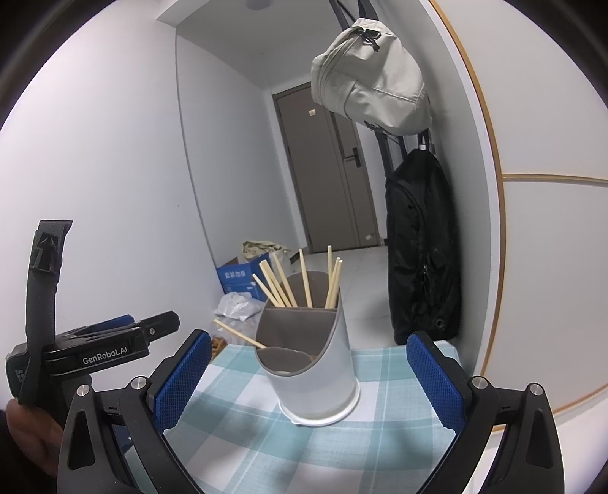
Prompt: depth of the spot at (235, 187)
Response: roughly 173.8cm

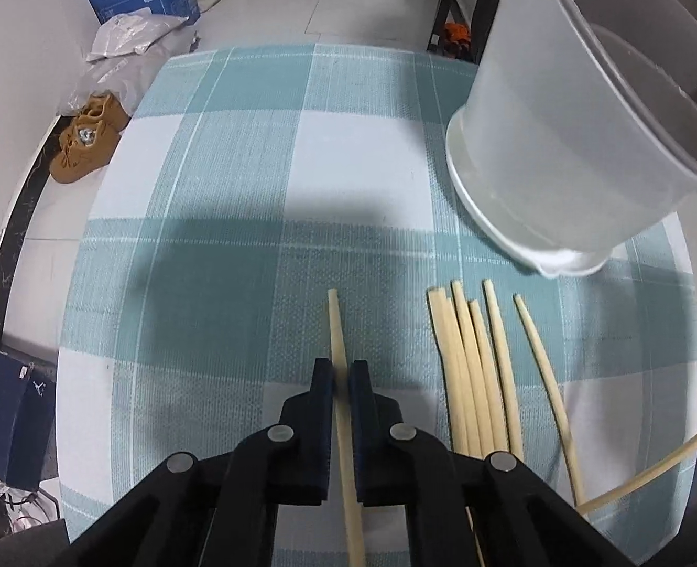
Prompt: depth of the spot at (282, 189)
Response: roughly 14.8cm

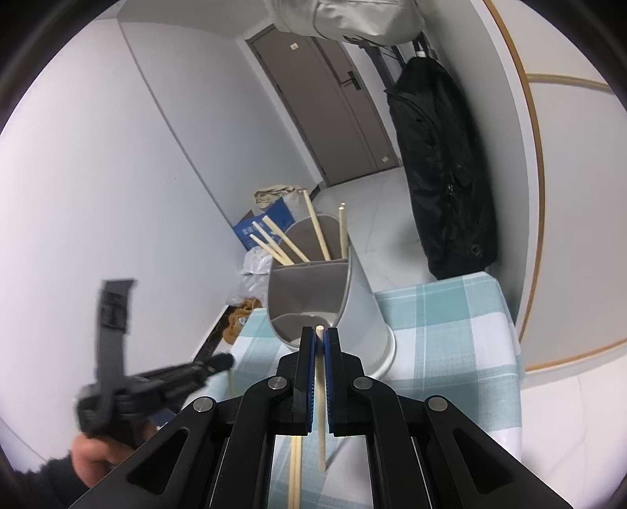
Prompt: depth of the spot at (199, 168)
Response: roughly 125.2cm

